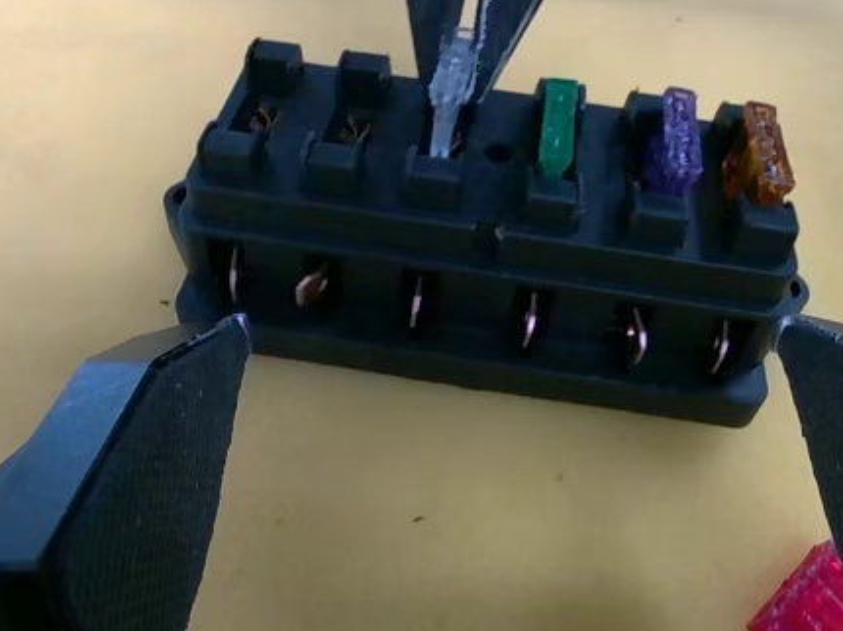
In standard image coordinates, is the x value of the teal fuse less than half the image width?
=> no
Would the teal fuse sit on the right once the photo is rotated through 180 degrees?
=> no
